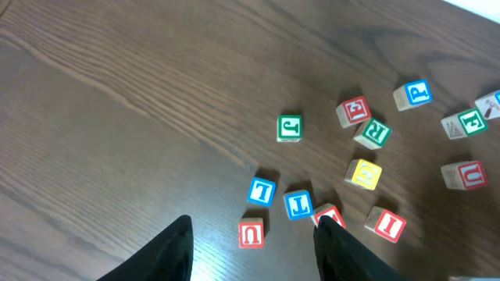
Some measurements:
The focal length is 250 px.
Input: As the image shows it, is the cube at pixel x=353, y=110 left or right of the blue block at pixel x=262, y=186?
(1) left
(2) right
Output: 2
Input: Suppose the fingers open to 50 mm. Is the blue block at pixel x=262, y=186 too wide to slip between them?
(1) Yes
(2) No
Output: 2
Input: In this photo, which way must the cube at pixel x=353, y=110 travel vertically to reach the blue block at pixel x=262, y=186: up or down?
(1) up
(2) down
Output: 2
